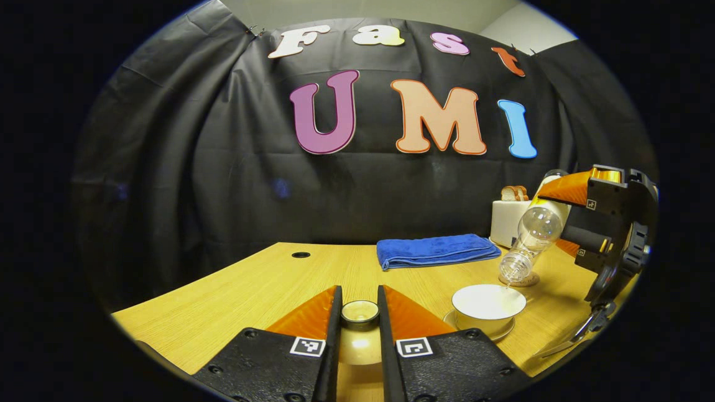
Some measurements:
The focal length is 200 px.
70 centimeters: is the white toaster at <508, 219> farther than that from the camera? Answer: Nope.
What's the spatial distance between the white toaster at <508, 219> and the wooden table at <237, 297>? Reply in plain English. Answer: Measured in 3D, the distance from the white toaster at <508, 219> to the wooden table at <237, 297> is 69.6 centimeters.
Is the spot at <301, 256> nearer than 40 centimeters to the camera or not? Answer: Nope.
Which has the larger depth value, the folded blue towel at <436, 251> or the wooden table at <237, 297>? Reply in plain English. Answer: Between the folded blue towel at <436, 251> and the wooden table at <237, 297>, the one lying at greater depth is the folded blue towel.
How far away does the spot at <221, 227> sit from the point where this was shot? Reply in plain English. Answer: The camera's distance to the spot at <221, 227> comes out to 53.5 centimeters.
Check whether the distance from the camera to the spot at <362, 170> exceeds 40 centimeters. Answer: Yep.
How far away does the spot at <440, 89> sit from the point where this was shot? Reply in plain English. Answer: From the look of it, the spot at <440, 89> is 60.5 centimeters from the camera.
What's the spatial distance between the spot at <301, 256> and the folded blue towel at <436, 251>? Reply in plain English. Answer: The Euclidean distance from the spot at <301, 256> to the folded blue towel at <436, 251> measures 36.8 centimeters.
